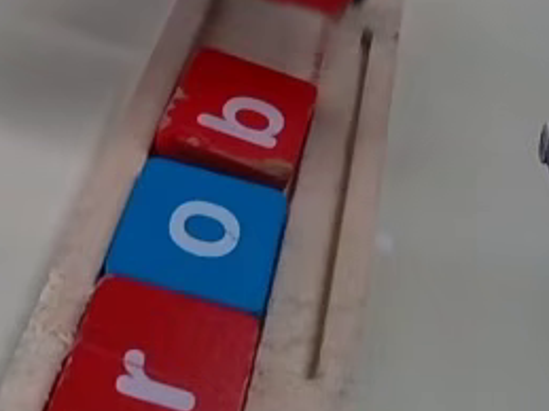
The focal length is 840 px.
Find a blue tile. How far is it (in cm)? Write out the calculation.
Position in the image: (200, 234)
Edge pixels: (124, 212), (275, 254)
Size in the image = sqrt((275 - 124)^2 + (254 - 212)^2) = 157 px
True size: about 3.1 cm
Depth = focal length * true size / size in the image = 840 * 3.1 / 157 = 16.6 cm
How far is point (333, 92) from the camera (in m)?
0.212
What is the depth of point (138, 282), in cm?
15.7
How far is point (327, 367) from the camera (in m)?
0.155
